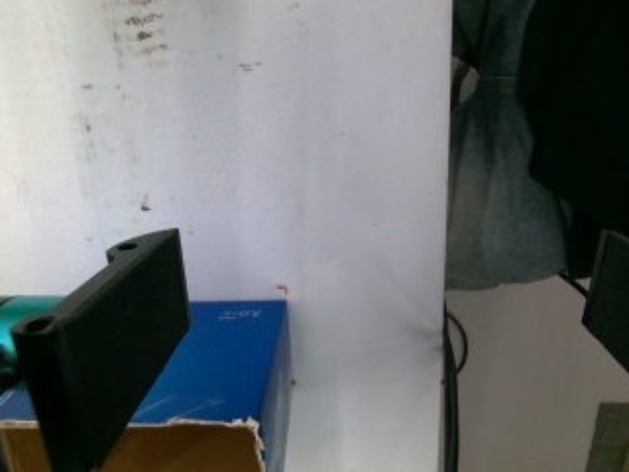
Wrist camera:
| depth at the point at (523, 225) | 42.4 centimeters |
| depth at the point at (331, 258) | 37.7 centimeters |
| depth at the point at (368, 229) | 37.0 centimeters |
